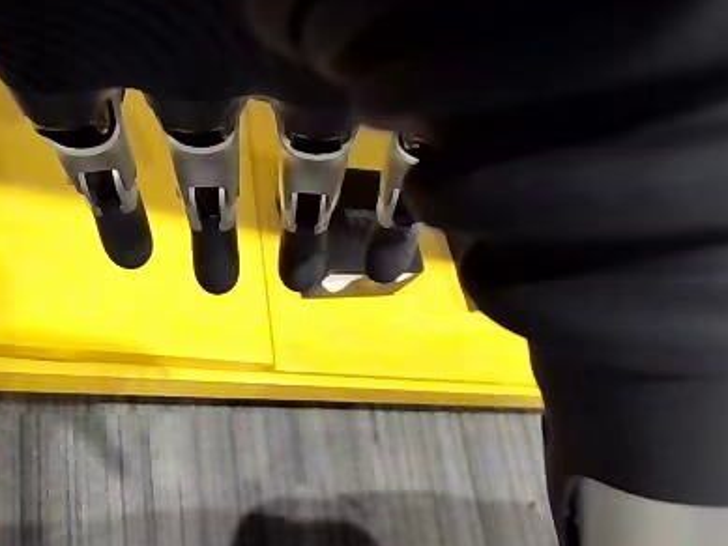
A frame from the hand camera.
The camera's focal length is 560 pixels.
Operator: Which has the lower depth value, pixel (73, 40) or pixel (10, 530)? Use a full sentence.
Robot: From the camera's viewpoint, the closer of pixel (73, 40) and pixel (10, 530) is pixel (73, 40).
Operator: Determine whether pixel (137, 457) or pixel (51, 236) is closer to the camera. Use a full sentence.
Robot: Pixel (137, 457) and pixel (51, 236) differ in depth, and the closer of them is pixel (51, 236).
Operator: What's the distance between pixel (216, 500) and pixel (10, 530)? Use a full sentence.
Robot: The segment joining pixel (216, 500) and pixel (10, 530) has a length of 19.1 cm.
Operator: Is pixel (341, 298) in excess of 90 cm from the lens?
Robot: nope
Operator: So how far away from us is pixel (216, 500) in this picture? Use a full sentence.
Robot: The estimated depth of pixel (216, 500) from the camera is 55.7 cm.
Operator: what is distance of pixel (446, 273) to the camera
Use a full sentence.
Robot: The picture puts pixel (446, 273) at a depth of 57.0 cm.
